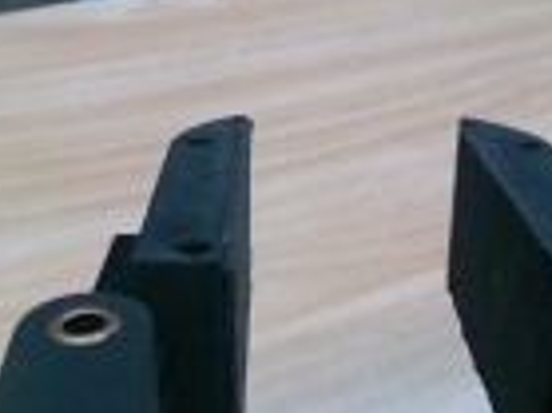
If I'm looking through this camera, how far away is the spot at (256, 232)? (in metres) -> I'd estimate 0.277 m.
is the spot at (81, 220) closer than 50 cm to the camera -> yes
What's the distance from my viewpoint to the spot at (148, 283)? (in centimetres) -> 7.6 cm or so.
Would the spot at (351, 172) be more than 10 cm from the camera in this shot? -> yes
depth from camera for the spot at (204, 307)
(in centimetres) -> 7.7 cm, roughly.
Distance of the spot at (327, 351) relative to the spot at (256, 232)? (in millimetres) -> About 49 mm, straight-line.
